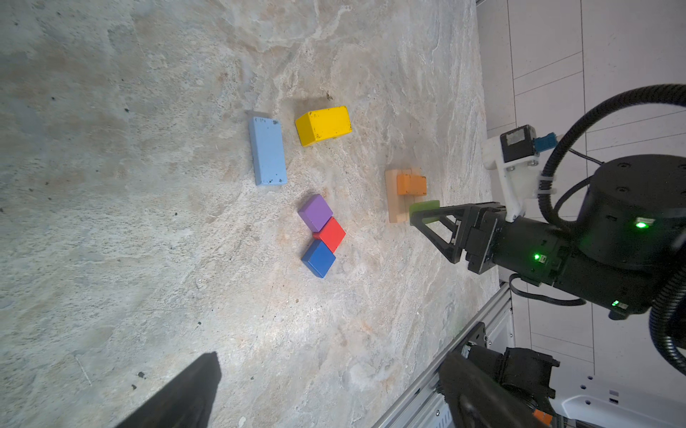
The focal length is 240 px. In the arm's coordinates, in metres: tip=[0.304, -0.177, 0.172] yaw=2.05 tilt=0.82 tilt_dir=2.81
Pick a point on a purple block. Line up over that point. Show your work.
Purple block: at (315, 213)
Going straight down, the gripper lands at: (219, 297)
Gap right in the image ≈ 0.094 m
Gap up in the image ≈ 0.077 m
Image right, in the arm's axes = (cos(yaw), sin(yaw)) = (cos(2.05), sin(2.05)) = (-0.461, 0.887)
Image up, in the arm's axes = (-sin(yaw), cos(yaw)) = (-0.887, -0.461)
Move = gap right × image right + gap up × image up = 0.094 × (-0.461, 0.887) + 0.077 × (-0.887, -0.461) = (-0.112, 0.048) m
Target = tip + move = (0.304, -0.177) + (-0.112, 0.048) = (0.192, -0.129) m
Distance to move = √((-0.112)² + 0.048²) = 0.122 m
Lined up to begin with (within 0.02 m)? 0.122 ≥ 0.02, so no
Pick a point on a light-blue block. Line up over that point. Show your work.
Light-blue block: at (265, 128)
Going straight down, the gripper lands at: (219, 297)
Gap right in the image ≈ 0.033 m
Gap up in the image ≈ 0.152 m
Image right, in the arm's axes = (cos(yaw), sin(yaw)) = (cos(2.05), sin(2.05)) = (-0.461, 0.887)
Image up, in the arm's axes = (-sin(yaw), cos(yaw)) = (-0.887, -0.461)
Move = gap right × image right + gap up × image up = 0.033 × (-0.461, 0.887) + 0.152 × (-0.887, -0.461) = (-0.150, -0.041) m
Target = tip + move = (0.304, -0.177) + (-0.150, -0.041) = (0.154, -0.218) m
Distance to move = √((-0.150)² + (-0.041)²) = 0.156 m
Lined up to begin with (within 0.02 m)? 0.156 ≥ 0.02, so no
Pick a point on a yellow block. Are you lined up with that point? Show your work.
Yellow block: at (325, 123)
Going straight down, the gripper lands at: (219, 297)
Gap right in the image ≈ 0.094 m
Gap up in the image ≈ 0.168 m
Image right, in the arm's axes = (cos(yaw), sin(yaw)) = (cos(2.05), sin(2.05)) = (-0.461, 0.887)
Image up, in the arm's axes = (-sin(yaw), cos(yaw)) = (-0.887, -0.461)
Move = gap right × image right + gap up × image up = 0.094 × (-0.461, 0.887) + 0.168 × (-0.887, -0.461) = (-0.192, 0.006) m
Target = tip + move = (0.304, -0.177) + (-0.192, 0.006) = (0.112, -0.171) m
Distance to move = √((-0.192)² + 0.006²) = 0.192 m
Lined up (within 0.02 m)? 0.192 ≥ 0.02, so no
